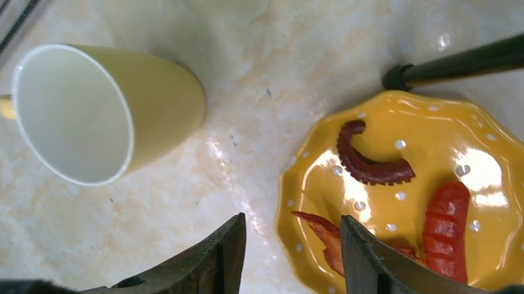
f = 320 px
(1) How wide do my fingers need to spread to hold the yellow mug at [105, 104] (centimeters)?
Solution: 10 centimeters.
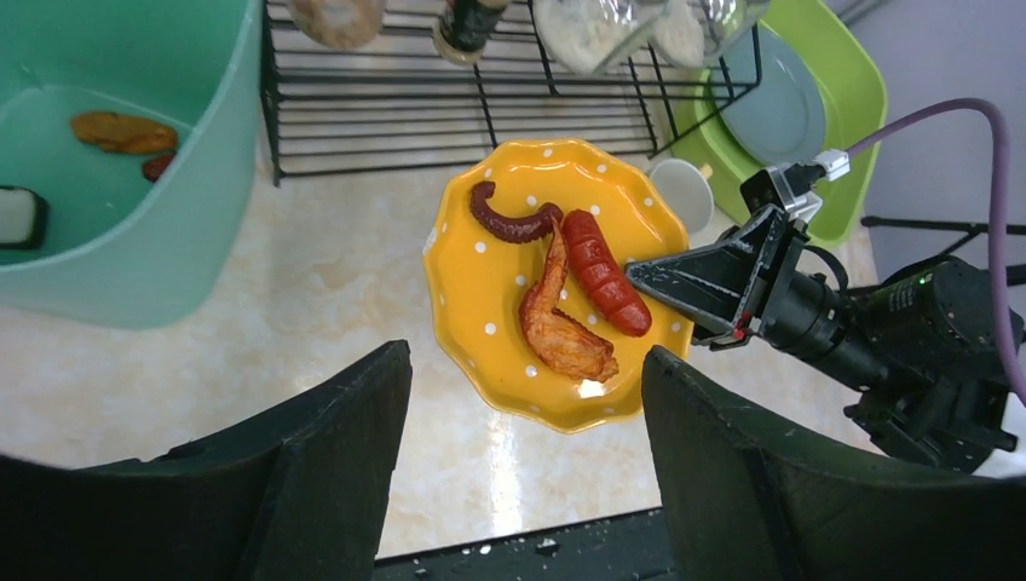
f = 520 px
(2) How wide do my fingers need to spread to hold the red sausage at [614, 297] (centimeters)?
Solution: 3 centimeters.
